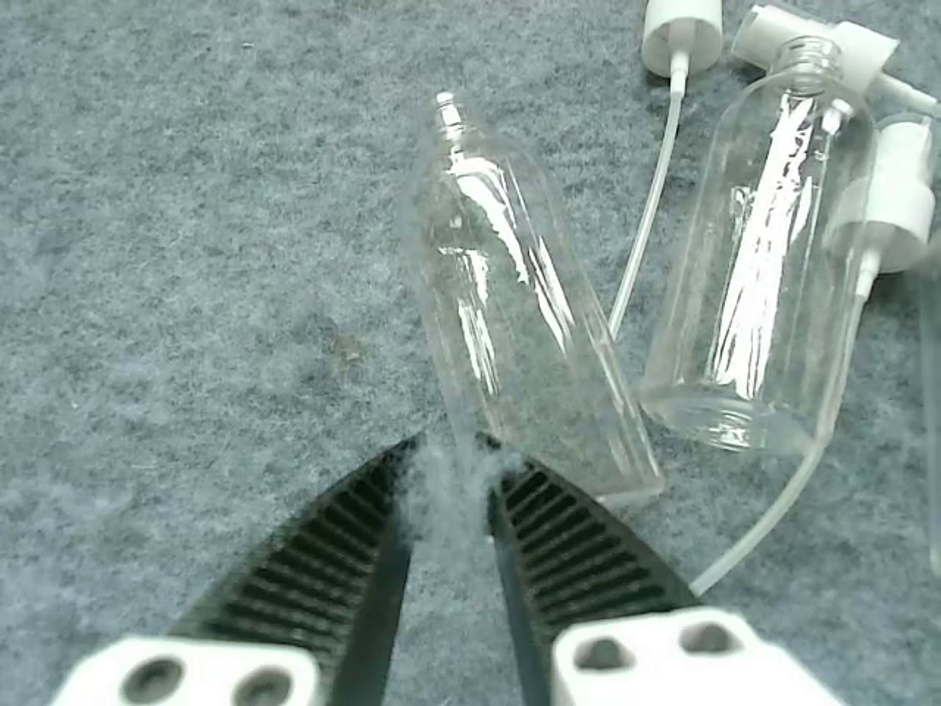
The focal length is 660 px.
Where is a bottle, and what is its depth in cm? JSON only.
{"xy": [753, 339], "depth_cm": 15.7}
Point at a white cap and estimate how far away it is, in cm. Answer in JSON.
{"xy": [769, 25], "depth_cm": 19.6}
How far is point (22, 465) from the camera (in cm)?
17.1
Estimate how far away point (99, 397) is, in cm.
17.6
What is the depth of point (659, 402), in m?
0.166
